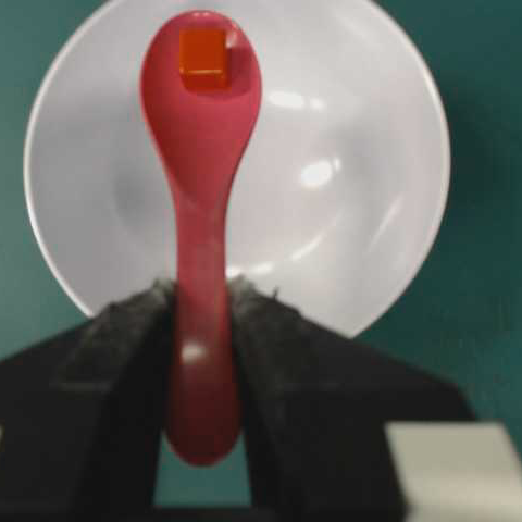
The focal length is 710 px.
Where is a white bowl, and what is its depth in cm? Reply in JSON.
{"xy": [338, 196], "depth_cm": 29.7}
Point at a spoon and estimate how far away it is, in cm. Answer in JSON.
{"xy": [200, 122], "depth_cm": 16.8}
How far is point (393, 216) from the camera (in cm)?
26.7
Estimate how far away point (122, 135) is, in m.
0.29
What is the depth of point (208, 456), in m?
0.15
